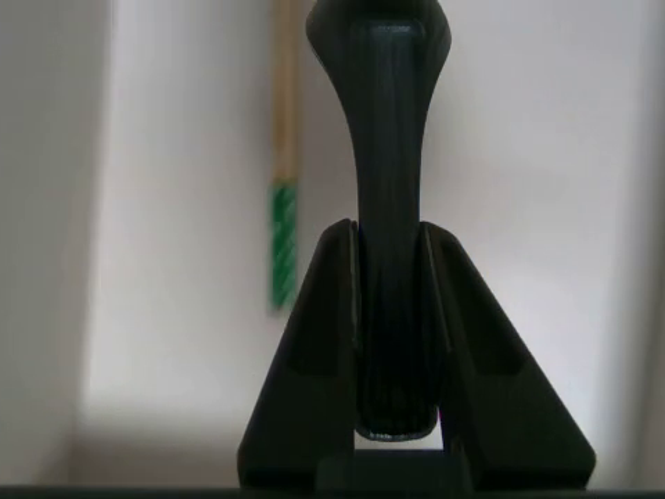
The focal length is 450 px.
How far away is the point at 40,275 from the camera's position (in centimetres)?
23.2

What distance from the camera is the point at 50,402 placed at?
24.8 cm

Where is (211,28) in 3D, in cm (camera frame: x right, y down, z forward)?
(-6.8, -12.5, 25.8)

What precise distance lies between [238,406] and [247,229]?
0.331 ft

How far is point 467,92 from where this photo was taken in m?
0.25

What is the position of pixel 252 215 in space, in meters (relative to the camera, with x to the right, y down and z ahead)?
(-0.045, -0.019, 0.261)

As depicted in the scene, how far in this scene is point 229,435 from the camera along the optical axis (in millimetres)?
261

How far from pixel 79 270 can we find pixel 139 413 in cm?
8.8

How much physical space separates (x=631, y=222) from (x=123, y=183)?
282mm

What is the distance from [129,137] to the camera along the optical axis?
0.863ft

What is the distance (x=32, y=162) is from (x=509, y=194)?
0.787ft

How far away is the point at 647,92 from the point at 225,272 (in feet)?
0.82

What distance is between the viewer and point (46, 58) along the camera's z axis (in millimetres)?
220

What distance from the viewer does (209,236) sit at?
0.26m

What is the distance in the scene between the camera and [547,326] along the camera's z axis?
0.24m

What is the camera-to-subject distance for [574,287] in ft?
0.80

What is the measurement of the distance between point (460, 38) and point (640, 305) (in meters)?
0.17

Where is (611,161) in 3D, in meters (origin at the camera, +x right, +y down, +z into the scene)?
(0.151, -0.048, 0.238)
